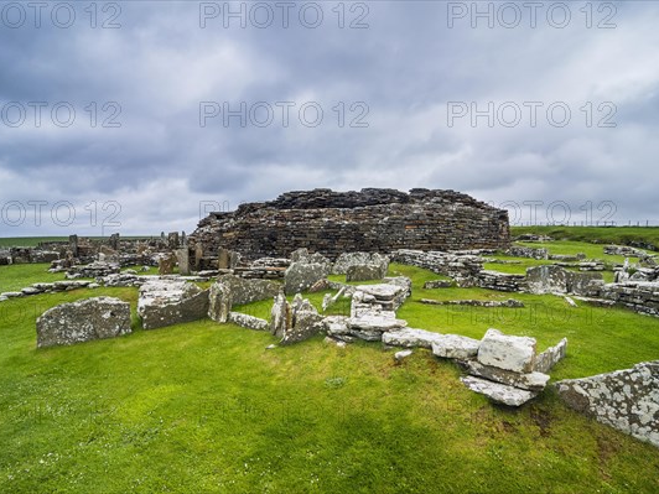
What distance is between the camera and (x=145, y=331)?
9.25 meters

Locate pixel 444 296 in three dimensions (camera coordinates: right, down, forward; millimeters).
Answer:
(3801, 1654, 11632)

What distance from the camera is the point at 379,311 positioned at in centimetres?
830

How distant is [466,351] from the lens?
573 centimetres

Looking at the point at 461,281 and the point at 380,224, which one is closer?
the point at 461,281

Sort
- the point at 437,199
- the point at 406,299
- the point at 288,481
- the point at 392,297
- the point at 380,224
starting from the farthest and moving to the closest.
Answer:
1. the point at 437,199
2. the point at 380,224
3. the point at 406,299
4. the point at 392,297
5. the point at 288,481

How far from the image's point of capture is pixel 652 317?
8785 mm

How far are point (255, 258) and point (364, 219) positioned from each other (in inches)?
327

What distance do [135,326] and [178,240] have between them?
27.4 metres

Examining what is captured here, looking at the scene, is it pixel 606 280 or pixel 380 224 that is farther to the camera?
pixel 380 224

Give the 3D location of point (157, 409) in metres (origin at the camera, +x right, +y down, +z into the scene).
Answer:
(-2.86, 2.71, 5.71)

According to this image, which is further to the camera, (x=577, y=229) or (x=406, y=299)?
(x=577, y=229)

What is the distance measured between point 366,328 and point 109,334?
22.2ft

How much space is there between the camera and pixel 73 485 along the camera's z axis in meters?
4.36

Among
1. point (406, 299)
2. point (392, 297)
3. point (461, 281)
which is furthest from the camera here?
point (461, 281)

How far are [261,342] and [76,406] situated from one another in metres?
3.54

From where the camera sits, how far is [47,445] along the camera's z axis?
5.07 metres

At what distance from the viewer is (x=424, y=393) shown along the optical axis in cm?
538

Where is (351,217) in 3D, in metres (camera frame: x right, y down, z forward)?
(1.53, -2.10, 24.72)

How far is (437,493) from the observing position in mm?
4075

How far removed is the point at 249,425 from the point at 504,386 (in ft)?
12.5

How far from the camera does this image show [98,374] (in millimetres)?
7081

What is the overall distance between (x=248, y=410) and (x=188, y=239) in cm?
2479
